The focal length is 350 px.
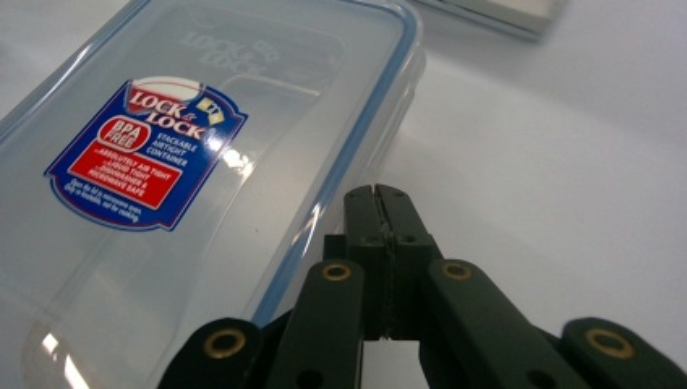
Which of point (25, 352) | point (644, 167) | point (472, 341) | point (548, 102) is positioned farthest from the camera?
point (548, 102)

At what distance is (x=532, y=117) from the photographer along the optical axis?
0.188 metres

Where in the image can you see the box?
(201, 162)

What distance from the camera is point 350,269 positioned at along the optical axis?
7.2 cm

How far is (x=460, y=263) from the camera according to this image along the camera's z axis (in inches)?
2.94

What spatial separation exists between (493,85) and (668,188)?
96 mm

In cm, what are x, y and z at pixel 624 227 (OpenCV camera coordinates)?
(12.7, 1.5, 15.7)

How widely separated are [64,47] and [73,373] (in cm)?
22.9

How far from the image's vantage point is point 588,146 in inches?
6.96

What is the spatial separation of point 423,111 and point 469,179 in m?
0.048

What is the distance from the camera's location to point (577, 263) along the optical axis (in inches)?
5.99

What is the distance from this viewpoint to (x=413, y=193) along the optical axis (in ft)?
0.570

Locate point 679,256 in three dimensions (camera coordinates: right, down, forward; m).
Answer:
(0.144, 0.027, 0.149)

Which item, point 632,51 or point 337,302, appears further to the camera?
point 632,51

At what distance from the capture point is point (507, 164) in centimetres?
17.7

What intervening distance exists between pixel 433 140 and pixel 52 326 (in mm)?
191

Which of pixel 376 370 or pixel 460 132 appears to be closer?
pixel 376 370

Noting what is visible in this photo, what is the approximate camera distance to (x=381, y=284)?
7.8 cm
